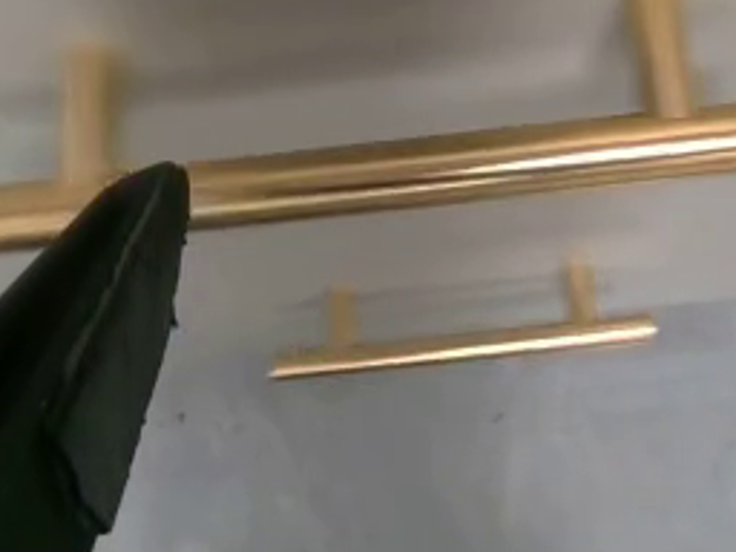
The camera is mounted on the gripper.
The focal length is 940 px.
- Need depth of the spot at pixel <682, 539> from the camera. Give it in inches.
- About 21.2 in
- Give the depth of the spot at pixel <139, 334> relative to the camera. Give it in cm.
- About 12.1 cm
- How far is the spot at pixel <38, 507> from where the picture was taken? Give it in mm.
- About 96 mm
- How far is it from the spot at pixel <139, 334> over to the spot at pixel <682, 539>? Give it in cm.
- About 49.1 cm
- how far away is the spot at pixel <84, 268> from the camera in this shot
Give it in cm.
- About 11.3 cm
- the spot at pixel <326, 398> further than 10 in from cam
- Yes
